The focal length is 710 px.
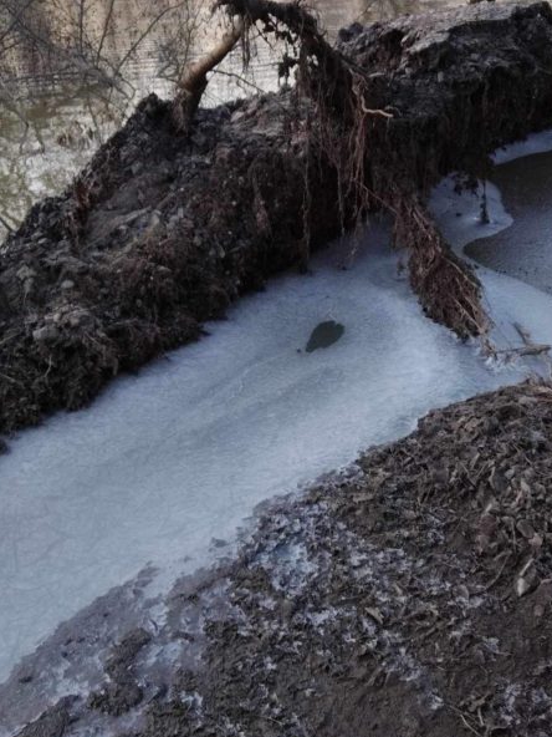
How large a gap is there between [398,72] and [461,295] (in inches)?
113

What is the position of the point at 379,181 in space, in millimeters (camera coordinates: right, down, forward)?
(813, -1460, 5488)

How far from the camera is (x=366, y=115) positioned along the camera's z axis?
5.02 metres

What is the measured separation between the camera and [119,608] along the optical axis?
2970 millimetres

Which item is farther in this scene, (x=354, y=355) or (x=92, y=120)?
(x=92, y=120)

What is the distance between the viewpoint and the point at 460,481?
325 centimetres

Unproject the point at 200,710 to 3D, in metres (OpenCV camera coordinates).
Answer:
(-0.26, 1.18, 2.52)

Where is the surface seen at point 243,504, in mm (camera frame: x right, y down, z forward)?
(-152, 646, 3434)

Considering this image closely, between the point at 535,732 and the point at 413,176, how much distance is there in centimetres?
455

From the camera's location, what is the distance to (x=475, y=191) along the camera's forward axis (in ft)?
21.9

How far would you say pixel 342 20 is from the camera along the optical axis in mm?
14231

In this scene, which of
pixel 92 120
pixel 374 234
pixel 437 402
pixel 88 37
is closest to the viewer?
pixel 437 402

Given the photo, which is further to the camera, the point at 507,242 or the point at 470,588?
the point at 507,242

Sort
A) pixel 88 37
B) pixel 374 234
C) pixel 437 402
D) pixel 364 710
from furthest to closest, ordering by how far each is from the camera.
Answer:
pixel 88 37 → pixel 374 234 → pixel 437 402 → pixel 364 710

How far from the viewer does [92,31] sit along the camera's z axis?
12.9 metres

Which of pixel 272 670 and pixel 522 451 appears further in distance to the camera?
pixel 522 451

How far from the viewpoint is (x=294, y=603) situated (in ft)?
9.38

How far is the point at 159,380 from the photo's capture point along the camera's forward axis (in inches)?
171

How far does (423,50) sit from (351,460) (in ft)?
15.3

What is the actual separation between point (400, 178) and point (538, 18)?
382cm

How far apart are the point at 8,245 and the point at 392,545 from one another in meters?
3.30

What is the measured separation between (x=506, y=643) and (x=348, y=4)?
16846 mm

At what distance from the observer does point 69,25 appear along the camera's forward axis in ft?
40.8
